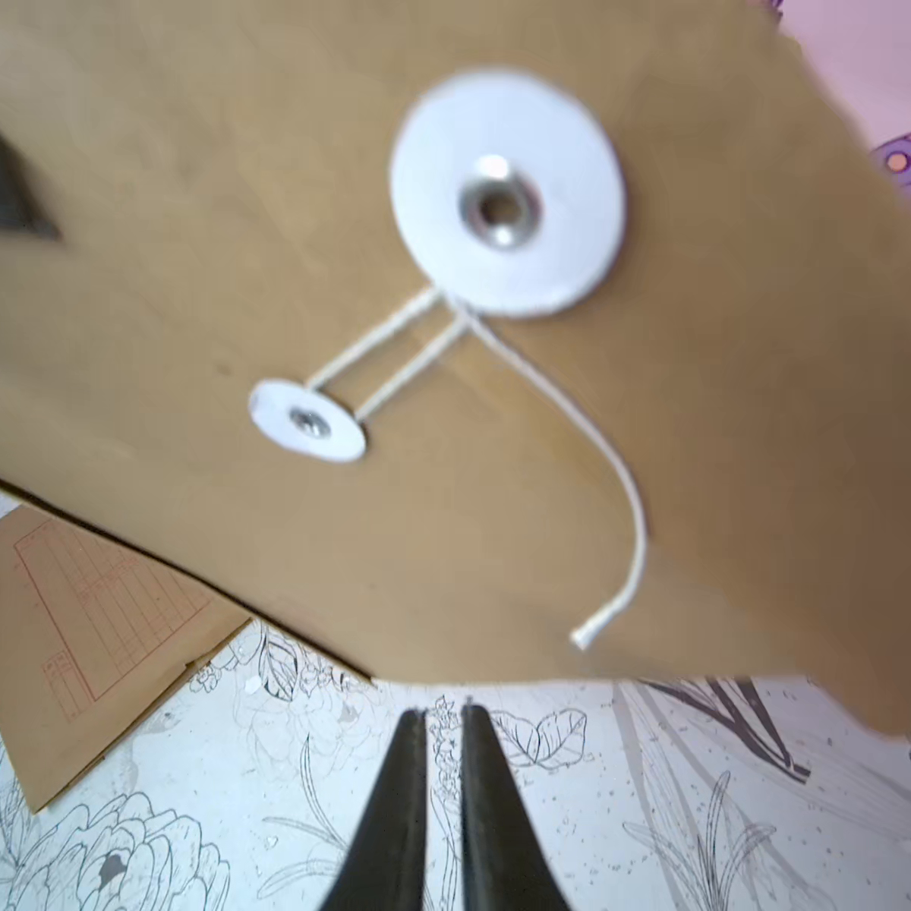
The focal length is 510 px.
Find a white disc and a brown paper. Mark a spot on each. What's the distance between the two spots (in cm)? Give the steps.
White disc: at (508, 191), depth ≈ 5.6 cm
Brown paper: at (92, 628), depth ≈ 38.9 cm
Offset in the image plane ≈ 31.4 cm
Depth offset = 38.9 − 5.6 = 33.3 cm
Distance = √(offset in the image plane² + depth offset²) = √(31.4² + 33.3²) = 45.8 cm
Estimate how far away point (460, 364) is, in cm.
7.8
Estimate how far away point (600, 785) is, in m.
0.31
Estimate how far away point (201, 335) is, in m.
0.10
